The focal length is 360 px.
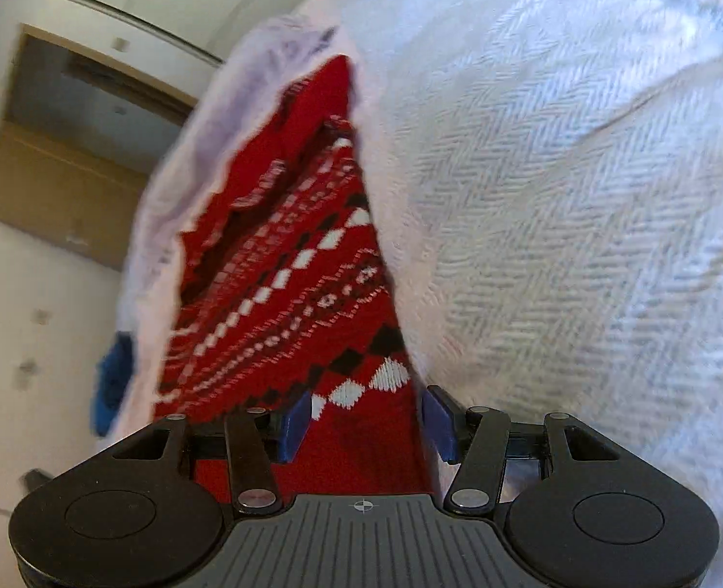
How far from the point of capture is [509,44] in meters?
0.20

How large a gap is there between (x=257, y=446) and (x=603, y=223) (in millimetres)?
143

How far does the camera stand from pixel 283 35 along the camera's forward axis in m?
0.56

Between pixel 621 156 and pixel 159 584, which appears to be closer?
pixel 159 584

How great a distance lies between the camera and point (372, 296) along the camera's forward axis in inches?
8.33

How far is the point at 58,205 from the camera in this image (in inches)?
60.43

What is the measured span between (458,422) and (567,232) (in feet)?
0.31

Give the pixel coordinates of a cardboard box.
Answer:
[49, 187]

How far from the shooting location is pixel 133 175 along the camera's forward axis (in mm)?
2027

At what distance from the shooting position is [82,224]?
5.410 feet

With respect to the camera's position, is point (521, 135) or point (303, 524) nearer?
point (303, 524)

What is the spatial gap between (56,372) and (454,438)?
6.583 feet

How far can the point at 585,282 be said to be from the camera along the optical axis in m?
0.12

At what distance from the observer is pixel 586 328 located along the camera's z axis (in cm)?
11.5

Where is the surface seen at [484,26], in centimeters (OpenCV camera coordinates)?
(9.8, -21.7, 22.3)

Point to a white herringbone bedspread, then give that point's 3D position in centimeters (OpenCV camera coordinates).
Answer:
(583, 214), at (9.2, -3.4, 12.8)

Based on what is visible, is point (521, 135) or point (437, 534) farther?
point (521, 135)

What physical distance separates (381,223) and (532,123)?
0.377 ft

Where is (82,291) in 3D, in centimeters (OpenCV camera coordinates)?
(-155.9, -3.1, 159.8)
